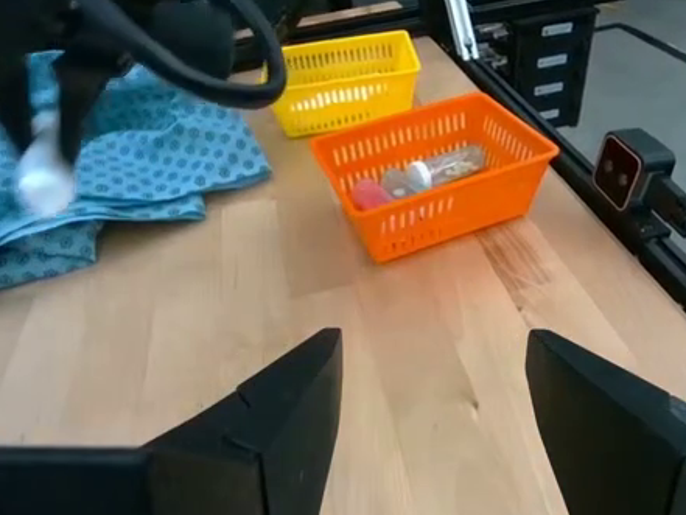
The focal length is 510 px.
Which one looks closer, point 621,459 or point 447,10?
point 621,459

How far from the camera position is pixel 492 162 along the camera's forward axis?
414 millimetres

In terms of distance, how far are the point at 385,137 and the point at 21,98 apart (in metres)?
0.249

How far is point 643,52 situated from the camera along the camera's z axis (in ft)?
7.349

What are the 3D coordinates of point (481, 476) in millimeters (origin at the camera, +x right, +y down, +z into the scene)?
(75, 118, 264)

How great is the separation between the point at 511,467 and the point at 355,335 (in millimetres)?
133

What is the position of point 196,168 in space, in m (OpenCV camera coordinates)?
(-0.131, -0.080, 0.466)

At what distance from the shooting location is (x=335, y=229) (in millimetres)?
447

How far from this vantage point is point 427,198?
336 millimetres

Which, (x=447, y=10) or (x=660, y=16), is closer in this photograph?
(x=447, y=10)

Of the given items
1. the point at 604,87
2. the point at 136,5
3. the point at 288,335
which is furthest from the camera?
the point at 604,87

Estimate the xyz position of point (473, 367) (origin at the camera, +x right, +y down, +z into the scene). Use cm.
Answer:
(8.4, 7.1, 31.7)

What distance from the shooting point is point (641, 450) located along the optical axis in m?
0.063

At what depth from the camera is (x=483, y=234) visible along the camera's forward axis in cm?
39.0

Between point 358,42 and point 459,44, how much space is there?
5.07 inches

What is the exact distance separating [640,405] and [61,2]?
234 millimetres

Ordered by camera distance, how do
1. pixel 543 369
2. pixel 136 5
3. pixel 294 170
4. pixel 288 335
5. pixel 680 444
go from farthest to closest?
pixel 294 170 > pixel 288 335 > pixel 136 5 > pixel 543 369 > pixel 680 444

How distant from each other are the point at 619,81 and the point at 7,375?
7.563 ft

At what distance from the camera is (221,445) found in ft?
0.196

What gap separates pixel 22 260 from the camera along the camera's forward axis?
41.6cm

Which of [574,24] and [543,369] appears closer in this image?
[543,369]

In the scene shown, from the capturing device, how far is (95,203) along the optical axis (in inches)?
16.80

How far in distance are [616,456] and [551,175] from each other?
0.391 m
